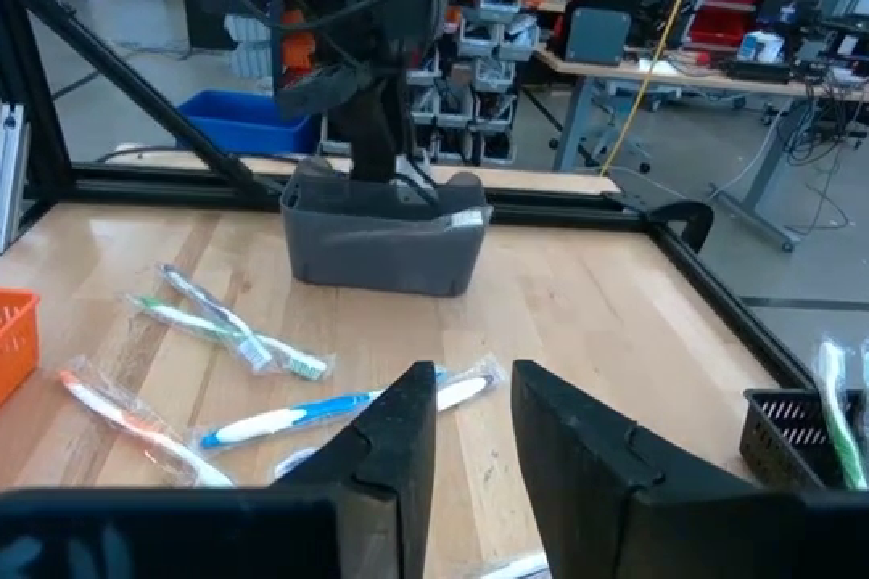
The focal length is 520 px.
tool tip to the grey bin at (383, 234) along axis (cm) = 37.0
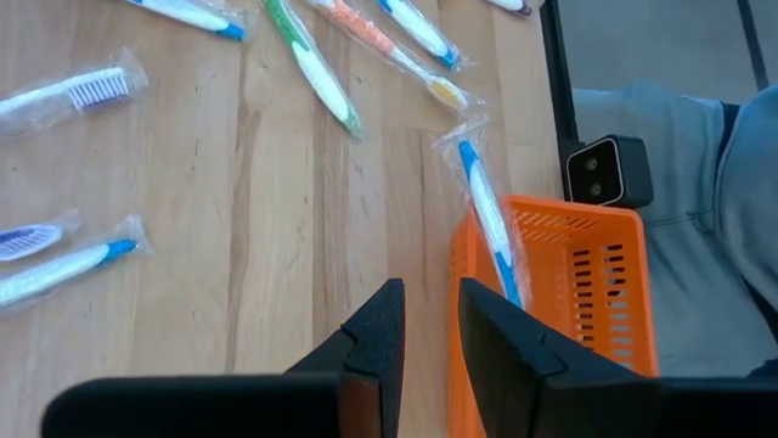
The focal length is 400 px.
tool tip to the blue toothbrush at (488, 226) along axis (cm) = 9.2
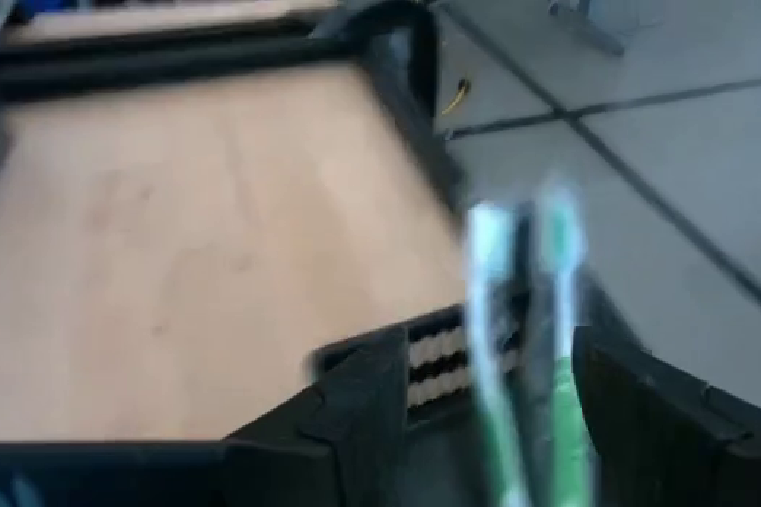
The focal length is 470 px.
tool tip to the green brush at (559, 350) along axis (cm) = 5.3
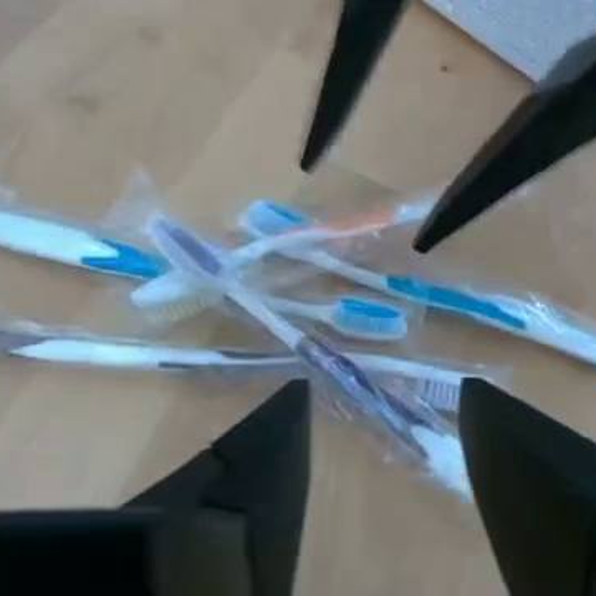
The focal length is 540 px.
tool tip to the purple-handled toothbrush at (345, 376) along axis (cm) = 8.9
